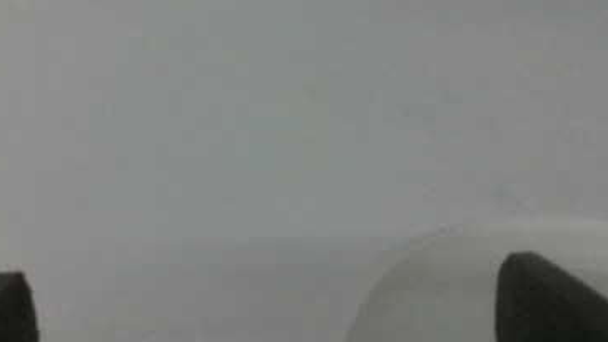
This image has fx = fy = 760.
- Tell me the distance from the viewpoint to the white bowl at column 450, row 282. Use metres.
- It's about 0.302 m away.
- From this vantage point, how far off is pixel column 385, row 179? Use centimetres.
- Roughly 35.2 cm.
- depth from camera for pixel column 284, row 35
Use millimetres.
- 448 mm, roughly.
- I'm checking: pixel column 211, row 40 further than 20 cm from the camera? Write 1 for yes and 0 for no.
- 1
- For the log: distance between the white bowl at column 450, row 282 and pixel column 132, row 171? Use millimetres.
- Looks like 148 mm.
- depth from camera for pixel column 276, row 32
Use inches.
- Roughly 17.8 in.
